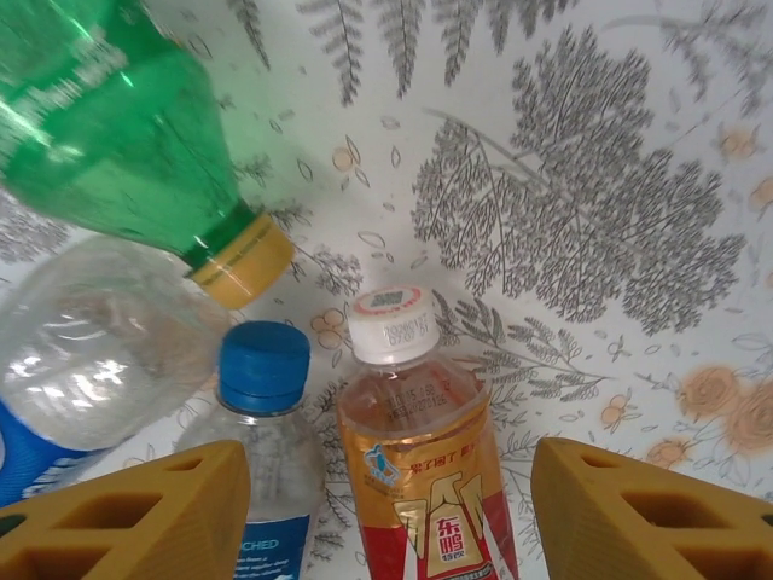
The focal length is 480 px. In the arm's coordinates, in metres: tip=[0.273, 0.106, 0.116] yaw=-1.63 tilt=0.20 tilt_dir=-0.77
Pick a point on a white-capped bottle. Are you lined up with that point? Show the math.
White-capped bottle: pixel (412, 447)
Going straight down, the gripper lands at: (363, 336)
Gap right in the picture ≈ 0.013 m
Gap up in the picture ≈ -0.033 m
Picture right, in the arm's axes = (cos(yaw), sin(yaw)) = (cos(-1.63), sin(-1.63)) = (-0.059, -0.998)
Picture up, in the arm's axes = (-sin(yaw), cos(yaw)) = (0.998, -0.059)
Move = gap right * picture right + gap up * picture up = 0.013 * (-0.059, -0.998) + (-0.033) * (0.998, -0.059) = (-0.034, -0.011) m
Goal = tip + move = (0.273, 0.106) + (-0.034, -0.011) = (0.239, 0.095) m
Length of the move = sqrt((-0.034)^2 + (-0.011)^2) = 0.036 m
Lined up (within 0.02 m)? 0.036 >= 0.02, so no
